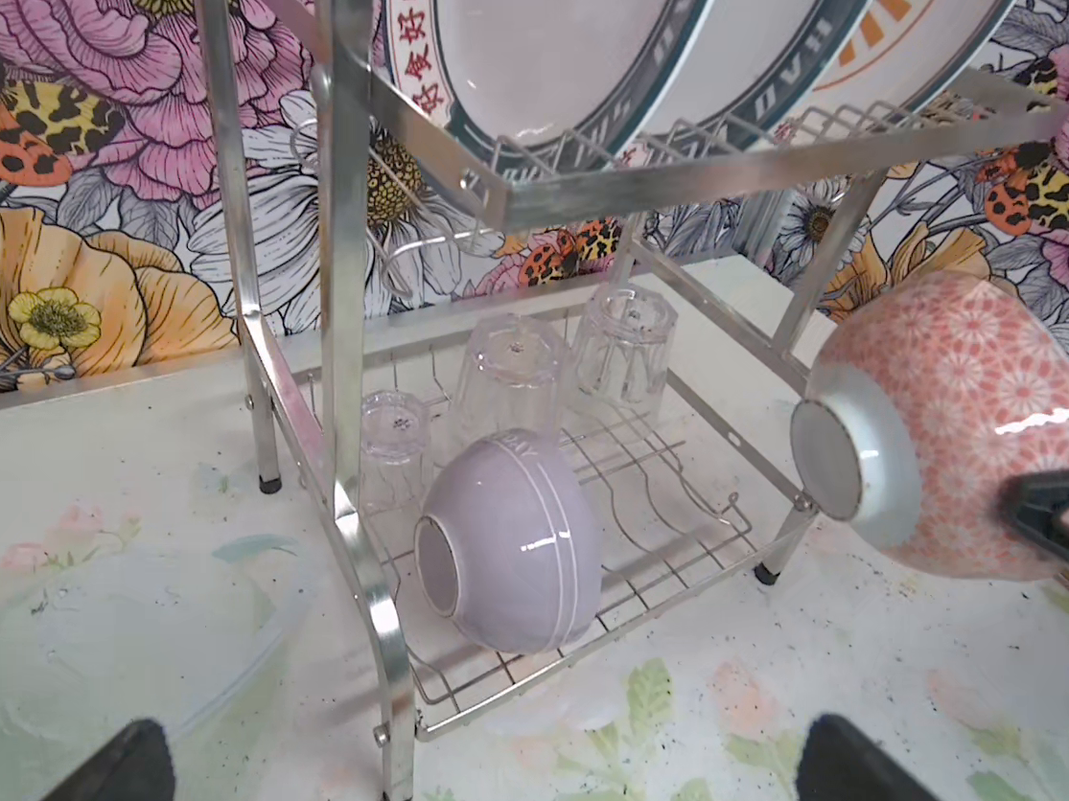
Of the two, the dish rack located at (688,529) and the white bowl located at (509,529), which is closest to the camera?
The white bowl

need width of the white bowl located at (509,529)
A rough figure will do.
4 inches

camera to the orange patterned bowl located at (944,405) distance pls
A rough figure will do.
9 inches

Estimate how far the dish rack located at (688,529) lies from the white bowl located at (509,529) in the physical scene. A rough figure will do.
10 inches

